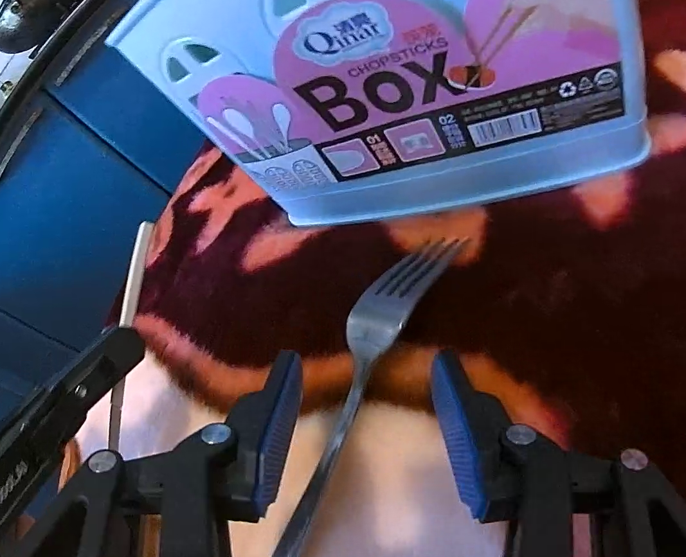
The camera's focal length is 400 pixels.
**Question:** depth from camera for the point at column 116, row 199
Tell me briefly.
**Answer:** The camera is 0.569 m from the point at column 116, row 199.

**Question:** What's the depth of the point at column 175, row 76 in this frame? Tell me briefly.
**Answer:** Its depth is about 0.134 m.

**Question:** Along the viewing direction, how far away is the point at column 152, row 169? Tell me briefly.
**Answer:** Around 0.577 m.

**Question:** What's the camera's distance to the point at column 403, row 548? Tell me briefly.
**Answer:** 0.102 m, roughly.

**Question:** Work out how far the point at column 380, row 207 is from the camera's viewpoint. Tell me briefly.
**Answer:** 0.179 m from the camera.

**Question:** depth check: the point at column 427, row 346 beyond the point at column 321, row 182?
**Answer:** no

